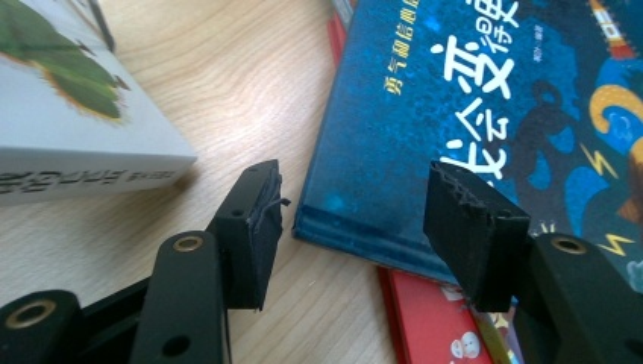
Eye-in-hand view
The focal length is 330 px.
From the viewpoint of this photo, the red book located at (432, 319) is 12.5 cm away.
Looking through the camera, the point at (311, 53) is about 15.7 cm away.
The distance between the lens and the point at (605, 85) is 16.4 cm.
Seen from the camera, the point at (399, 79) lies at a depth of 13.0 cm.
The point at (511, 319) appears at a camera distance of 12.2 cm.
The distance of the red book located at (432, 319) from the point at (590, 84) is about 14.1 cm.
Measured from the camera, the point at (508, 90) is 14.5 cm away.
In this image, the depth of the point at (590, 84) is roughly 16.1 cm.
